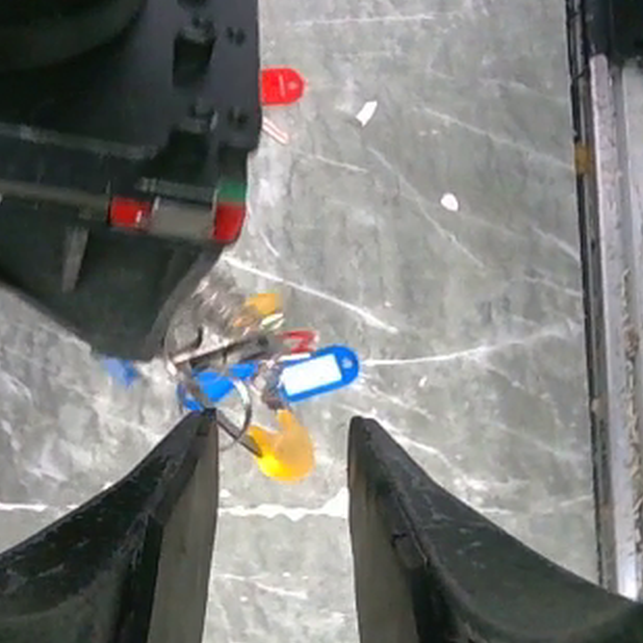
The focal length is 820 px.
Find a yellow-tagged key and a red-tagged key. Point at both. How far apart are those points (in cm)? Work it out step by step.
Yellow-tagged key: pixel (284, 456), depth ≈ 43.1 cm
Red-tagged key: pixel (279, 82), depth ≈ 47.1 cm
Offset in the image plane ≈ 21.0 cm
Depth offset = 47.1 − 43.1 = 4.0 cm
Straight-line distance = √(offset in the image plane² + depth offset²) = √(21.0² + 4.0²) = 21.4 cm
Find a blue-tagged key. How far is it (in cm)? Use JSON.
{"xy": [329, 369], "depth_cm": 43.7}
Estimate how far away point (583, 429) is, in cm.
43.4
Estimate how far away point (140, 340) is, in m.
0.193
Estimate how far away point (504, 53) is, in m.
0.480
